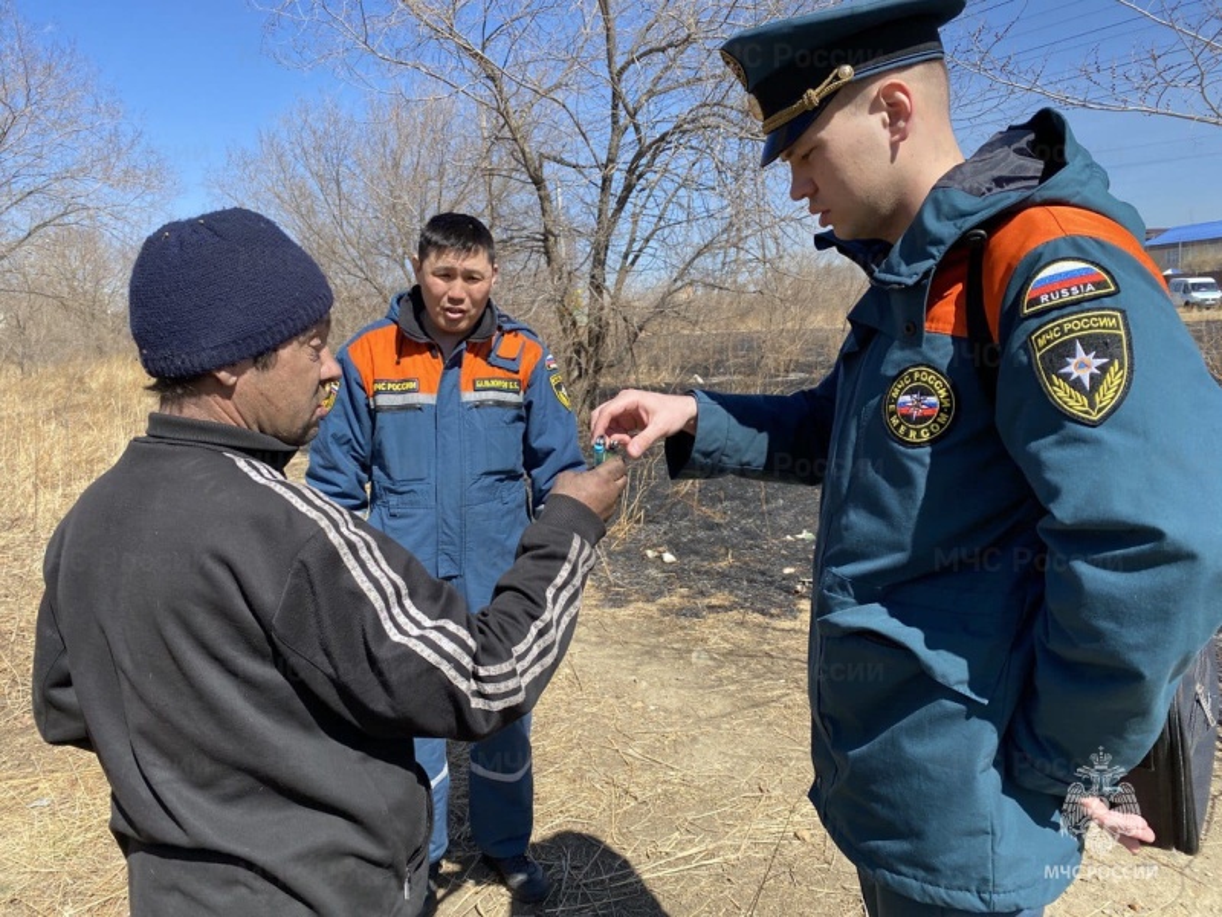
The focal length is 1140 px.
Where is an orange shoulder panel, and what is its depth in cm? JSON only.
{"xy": [1008, 262], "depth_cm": 131.3}
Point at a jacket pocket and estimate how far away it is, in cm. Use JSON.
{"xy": [921, 635], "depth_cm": 140.2}
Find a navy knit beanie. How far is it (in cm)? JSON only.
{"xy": [220, 292], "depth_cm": 140.6}
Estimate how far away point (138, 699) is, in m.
1.363
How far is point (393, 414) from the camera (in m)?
2.627
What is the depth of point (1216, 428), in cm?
122.2
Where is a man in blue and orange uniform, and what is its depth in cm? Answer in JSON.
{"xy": [452, 482], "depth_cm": 261.1}
